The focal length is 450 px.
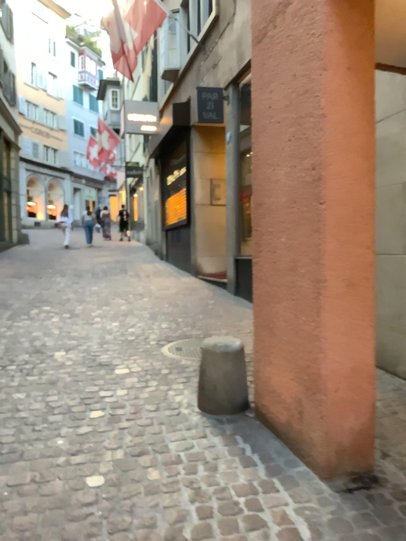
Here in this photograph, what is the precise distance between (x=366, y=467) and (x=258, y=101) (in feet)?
6.35

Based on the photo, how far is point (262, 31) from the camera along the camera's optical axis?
2.48 meters

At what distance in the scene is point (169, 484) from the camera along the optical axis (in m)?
2.05

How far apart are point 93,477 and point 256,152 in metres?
1.88

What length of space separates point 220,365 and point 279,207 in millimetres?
1025

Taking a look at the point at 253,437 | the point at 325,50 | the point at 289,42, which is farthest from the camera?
the point at 253,437

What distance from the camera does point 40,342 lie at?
434 centimetres

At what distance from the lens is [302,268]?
84.9 inches

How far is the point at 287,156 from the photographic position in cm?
232

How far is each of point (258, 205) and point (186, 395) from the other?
1371 millimetres

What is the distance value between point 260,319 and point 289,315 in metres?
0.22

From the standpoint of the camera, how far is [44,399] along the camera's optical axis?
303 centimetres

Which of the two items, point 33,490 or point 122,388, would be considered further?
point 122,388

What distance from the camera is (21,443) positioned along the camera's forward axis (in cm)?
245

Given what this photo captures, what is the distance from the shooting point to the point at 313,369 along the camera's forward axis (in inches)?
82.9

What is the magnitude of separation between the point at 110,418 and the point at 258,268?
127 centimetres

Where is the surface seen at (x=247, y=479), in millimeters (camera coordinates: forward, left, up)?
(2064, -205, -977)

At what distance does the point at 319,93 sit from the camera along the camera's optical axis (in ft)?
6.58

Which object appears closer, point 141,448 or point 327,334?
point 327,334

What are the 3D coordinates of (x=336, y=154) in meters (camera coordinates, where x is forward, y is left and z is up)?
(2.06, -0.61, 0.50)

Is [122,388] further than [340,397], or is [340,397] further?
[122,388]

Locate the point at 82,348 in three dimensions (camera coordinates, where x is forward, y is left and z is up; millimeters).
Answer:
(4137, 1088, -765)

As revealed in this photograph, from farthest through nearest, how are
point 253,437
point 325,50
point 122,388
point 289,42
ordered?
point 122,388, point 253,437, point 289,42, point 325,50
